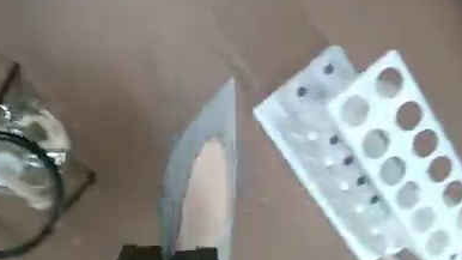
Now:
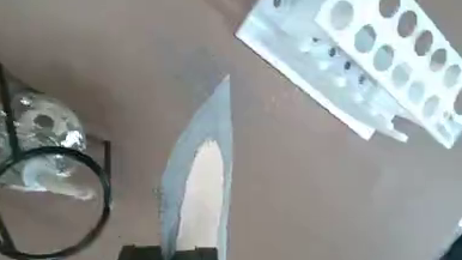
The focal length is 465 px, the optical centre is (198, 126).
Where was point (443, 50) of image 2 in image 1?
[461, 186]
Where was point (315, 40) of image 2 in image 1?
[332, 140]
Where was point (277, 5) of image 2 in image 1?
[300, 95]
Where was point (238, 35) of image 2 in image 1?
[255, 111]
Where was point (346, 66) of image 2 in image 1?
[359, 180]
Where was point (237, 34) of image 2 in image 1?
[254, 109]
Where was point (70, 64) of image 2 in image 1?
[81, 84]
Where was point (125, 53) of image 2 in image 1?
[137, 92]
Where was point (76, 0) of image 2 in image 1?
[106, 28]
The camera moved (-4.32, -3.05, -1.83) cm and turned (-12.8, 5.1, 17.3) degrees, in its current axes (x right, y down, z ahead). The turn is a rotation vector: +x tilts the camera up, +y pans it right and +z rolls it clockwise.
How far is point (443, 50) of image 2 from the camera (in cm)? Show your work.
In image 1: (461, 186)
Lens distortion: small
With the camera's turn undone = (461, 186) rotated by (12.8, -5.1, -17.3) degrees = (403, 10)
Shift in x = 403 - 443 = -40 px
Pixels from centre = 403 - 198 = 205 px
Depth = (focal length * move right - pixels from centre * move ahead) / shift = (465 * (-4.32) - 205 * (-1.83)) / (-40) = (-2008.8 - (-375.15)) / (-40) = -1633.65 / (-40) = 40.8 cm
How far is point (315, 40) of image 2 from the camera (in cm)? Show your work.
In image 1: (332, 140)
Lens distortion: small
With the camera's turn undone = (332, 140) rotated by (12.8, -5.1, -17.3) degrees = (274, 2)
Shift in x = 274 - 315 = -41 px
Pixels from centre = 274 - 198 = 76 px
Depth = (focal length * move right - pixels from centre * move ahead) / shift = (465 * (-4.32) - 76 * (-1.83)) / (-41) = (-2008.8 - (-139.08)) / (-41) = -1869.72 / (-41) = 45.6 cm
